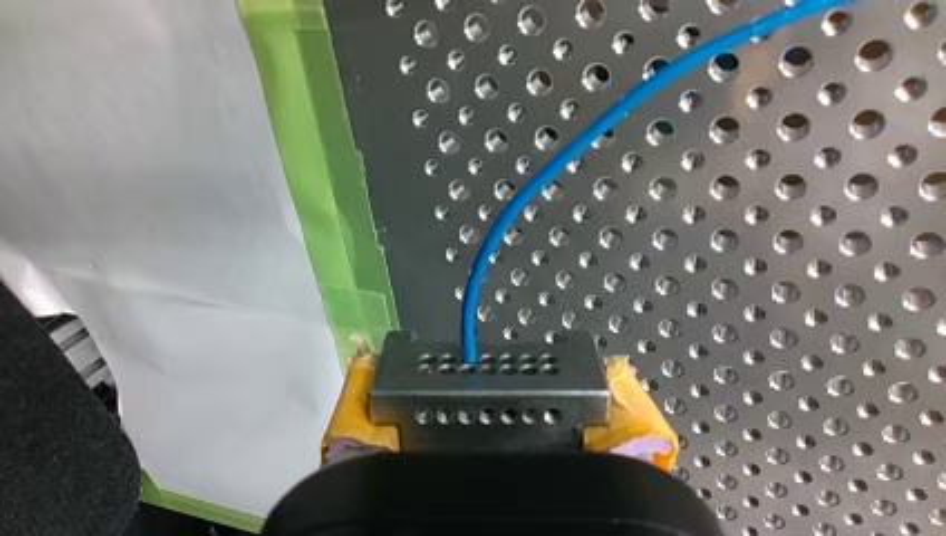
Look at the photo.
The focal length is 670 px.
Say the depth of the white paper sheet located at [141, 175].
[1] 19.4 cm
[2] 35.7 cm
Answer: 2
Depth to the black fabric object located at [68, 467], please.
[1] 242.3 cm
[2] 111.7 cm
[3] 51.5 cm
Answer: 3
